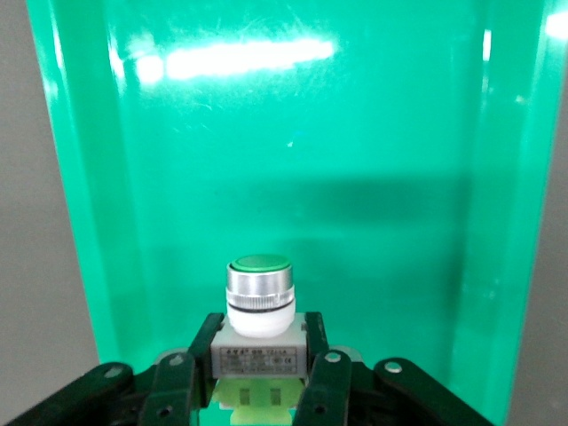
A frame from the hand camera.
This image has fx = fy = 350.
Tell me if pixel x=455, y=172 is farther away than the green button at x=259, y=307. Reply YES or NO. YES
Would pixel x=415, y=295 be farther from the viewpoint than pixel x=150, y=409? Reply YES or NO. YES
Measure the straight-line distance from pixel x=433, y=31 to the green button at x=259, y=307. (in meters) 0.174 meters
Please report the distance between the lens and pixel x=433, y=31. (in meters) 0.189 meters
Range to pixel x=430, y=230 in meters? 0.218 meters
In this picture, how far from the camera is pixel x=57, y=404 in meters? 0.095 meters
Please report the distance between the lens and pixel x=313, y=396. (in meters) 0.090 meters
